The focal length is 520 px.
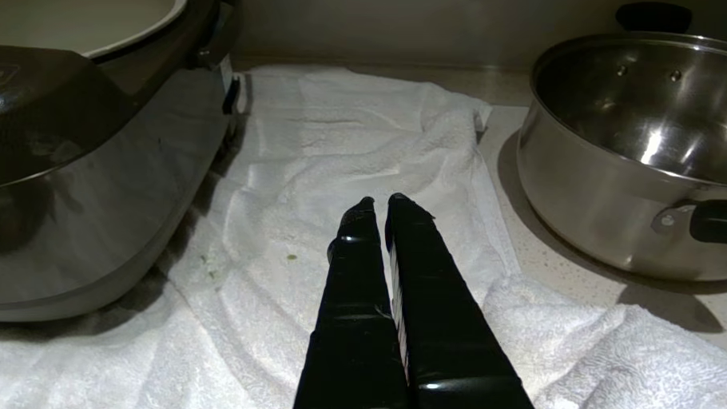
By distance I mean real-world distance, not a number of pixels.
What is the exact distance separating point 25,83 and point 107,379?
7.72 inches

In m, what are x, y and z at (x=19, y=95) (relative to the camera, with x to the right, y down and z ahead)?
(-0.174, -0.055, 0.259)

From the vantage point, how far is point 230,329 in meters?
0.365

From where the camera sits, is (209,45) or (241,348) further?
(209,45)

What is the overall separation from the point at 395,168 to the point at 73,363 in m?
0.326

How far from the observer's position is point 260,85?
2.005ft

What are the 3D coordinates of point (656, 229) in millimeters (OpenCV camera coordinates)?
(217, 19, 386)

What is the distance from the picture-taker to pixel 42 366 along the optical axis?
1.130 ft

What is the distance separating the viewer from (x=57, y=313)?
0.332 metres

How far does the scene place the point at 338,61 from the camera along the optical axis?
0.661 metres

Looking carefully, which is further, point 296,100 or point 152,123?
point 296,100

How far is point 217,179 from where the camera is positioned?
1.624 feet

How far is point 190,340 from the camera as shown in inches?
14.11

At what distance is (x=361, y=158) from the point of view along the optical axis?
51.9cm

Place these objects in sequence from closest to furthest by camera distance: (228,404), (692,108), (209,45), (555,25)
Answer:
1. (228,404)
2. (209,45)
3. (692,108)
4. (555,25)

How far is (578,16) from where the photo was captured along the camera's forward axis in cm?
60.1

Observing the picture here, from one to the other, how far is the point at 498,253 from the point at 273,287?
7.56 inches

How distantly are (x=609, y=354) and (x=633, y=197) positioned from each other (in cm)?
13.8

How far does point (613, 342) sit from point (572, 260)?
154 mm

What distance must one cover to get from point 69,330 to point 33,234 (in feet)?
0.369

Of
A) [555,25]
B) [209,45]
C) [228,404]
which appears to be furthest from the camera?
[555,25]

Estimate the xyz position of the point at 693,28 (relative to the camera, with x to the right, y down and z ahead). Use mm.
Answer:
(369, -196, 596)

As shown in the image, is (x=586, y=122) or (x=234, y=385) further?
(x=586, y=122)
